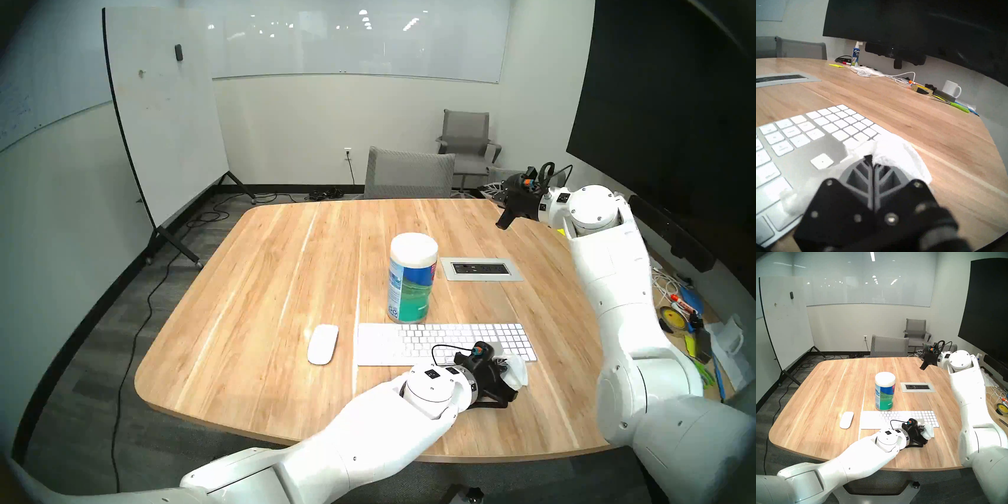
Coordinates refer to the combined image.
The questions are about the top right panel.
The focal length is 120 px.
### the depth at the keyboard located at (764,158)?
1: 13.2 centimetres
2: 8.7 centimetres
2

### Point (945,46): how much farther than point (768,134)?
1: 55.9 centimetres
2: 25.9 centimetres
1

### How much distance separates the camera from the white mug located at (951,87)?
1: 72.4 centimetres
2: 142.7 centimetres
1

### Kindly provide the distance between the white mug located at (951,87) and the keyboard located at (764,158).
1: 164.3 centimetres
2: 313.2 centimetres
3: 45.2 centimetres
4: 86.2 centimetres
4

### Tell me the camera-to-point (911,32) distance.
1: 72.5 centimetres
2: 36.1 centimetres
1

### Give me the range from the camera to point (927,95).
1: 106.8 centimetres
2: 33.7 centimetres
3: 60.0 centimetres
3

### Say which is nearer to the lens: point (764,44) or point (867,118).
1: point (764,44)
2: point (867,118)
2

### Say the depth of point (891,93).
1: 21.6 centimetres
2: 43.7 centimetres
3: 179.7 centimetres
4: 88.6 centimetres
2

